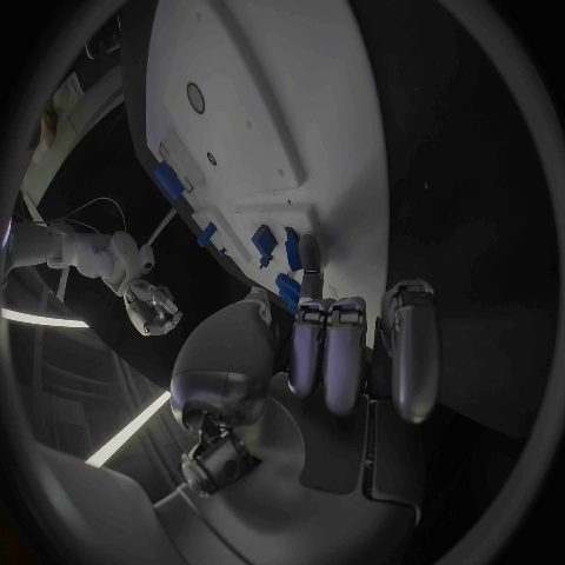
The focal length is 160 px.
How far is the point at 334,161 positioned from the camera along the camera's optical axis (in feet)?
0.254

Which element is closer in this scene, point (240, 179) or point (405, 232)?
point (405, 232)

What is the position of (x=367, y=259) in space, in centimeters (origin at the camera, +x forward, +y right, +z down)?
(11.4, 6.4, -1.5)

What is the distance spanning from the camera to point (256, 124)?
0.252 feet

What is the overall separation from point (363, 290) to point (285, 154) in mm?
118

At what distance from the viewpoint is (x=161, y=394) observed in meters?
1.588

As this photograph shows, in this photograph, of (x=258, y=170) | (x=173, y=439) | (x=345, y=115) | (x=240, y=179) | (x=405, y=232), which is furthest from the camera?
(x=173, y=439)

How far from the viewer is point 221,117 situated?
8.4 centimetres

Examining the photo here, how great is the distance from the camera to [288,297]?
0.814 ft

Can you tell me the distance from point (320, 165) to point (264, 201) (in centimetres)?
7.4

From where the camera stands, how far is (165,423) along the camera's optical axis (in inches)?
61.44

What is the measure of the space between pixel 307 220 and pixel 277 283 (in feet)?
0.496

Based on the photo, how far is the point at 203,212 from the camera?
256mm

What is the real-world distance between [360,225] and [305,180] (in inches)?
1.75

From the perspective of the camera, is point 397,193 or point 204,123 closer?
point 397,193

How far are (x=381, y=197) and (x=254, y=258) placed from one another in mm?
243

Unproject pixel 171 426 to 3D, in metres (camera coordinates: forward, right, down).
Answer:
(1.588, -1.652, 1.666)

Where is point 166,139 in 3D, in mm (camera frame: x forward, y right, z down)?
(134, -148, -143)

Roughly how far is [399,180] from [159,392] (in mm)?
2673

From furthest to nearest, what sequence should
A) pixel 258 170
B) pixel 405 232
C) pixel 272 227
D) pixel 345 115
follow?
pixel 272 227 → pixel 258 170 → pixel 405 232 → pixel 345 115

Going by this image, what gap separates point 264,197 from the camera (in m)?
0.141

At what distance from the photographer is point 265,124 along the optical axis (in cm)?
7.4
